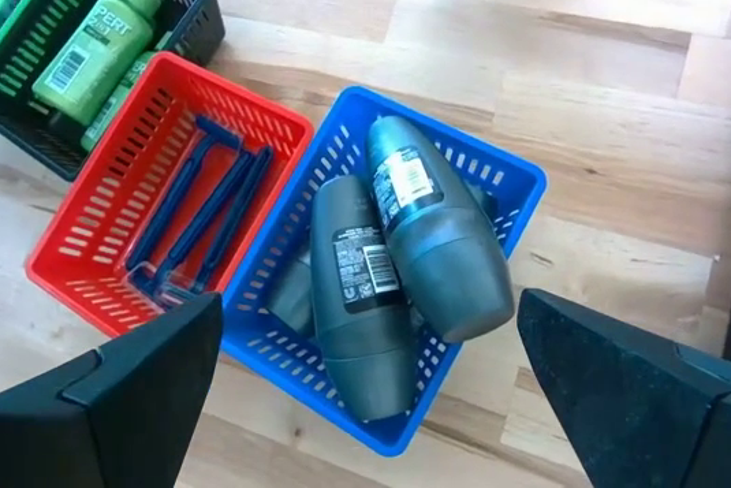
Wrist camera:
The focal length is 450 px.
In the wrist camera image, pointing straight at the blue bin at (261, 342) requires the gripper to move down.
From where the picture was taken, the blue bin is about 24 cm away.
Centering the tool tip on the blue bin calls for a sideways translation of 5 cm left.
